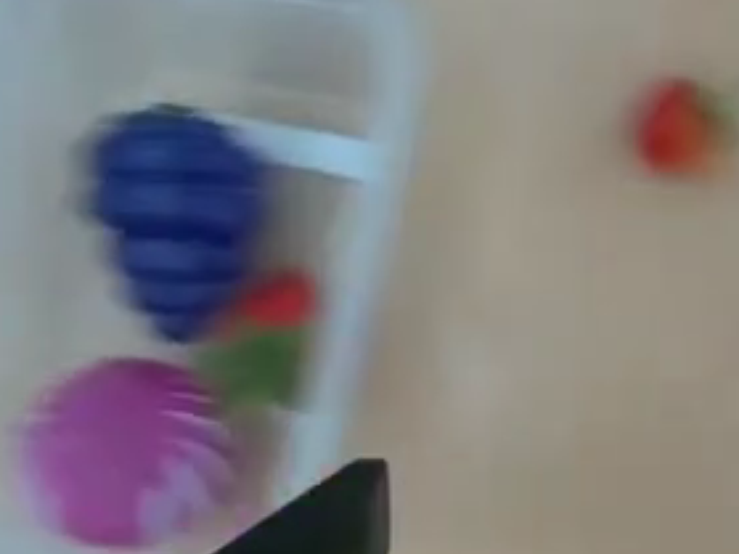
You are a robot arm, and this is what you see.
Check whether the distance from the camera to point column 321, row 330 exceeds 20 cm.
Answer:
yes
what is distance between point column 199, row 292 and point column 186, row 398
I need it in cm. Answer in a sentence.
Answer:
The segment joining point column 199, row 292 and point column 186, row 398 has a length of 2.9 cm.
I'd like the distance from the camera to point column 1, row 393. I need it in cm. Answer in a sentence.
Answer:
The estimated depth of point column 1, row 393 from the camera is 27.5 cm.
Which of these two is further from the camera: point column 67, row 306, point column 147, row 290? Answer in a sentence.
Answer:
Between point column 67, row 306 and point column 147, row 290, the one lying at greater depth is point column 67, row 306.
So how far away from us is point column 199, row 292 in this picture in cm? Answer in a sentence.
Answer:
Along the camera's viewing axis, point column 199, row 292 is 24.2 cm out.
